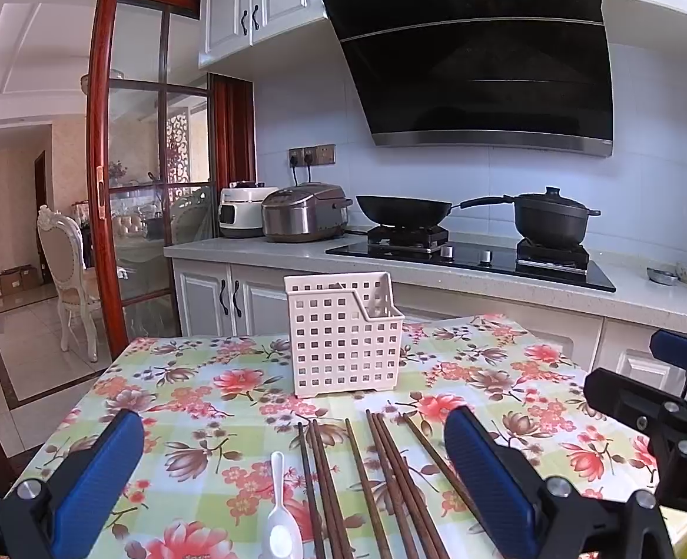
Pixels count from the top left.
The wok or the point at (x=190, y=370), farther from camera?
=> The wok.
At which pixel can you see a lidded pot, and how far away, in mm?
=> (x=556, y=214), 826 mm
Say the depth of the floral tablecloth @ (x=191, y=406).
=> 428 mm.
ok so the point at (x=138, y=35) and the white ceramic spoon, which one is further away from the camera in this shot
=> The point at (x=138, y=35).
